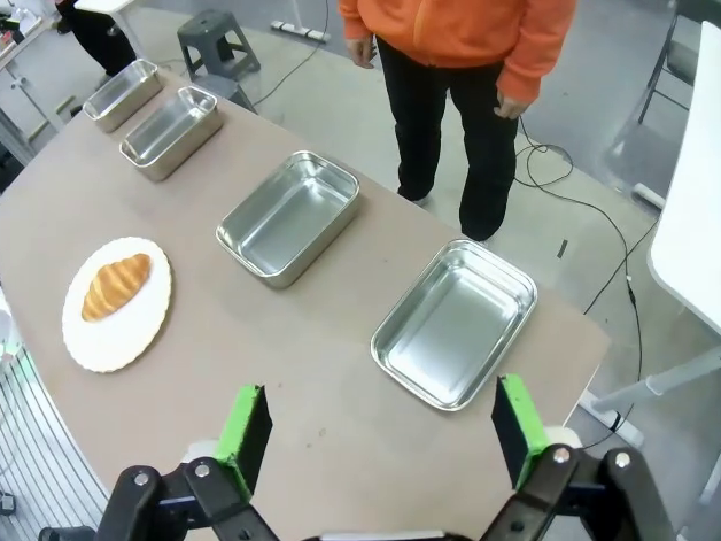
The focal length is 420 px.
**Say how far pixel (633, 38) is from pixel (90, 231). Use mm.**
Straight line: 3049 mm.

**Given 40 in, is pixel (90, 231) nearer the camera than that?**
yep

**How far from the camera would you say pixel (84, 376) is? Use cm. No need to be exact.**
The camera is 52 cm from pixel (84, 376).

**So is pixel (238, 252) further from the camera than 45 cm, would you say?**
yep

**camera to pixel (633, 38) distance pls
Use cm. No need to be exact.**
202 cm from the camera.

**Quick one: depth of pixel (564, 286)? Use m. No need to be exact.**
1.42 m or so.

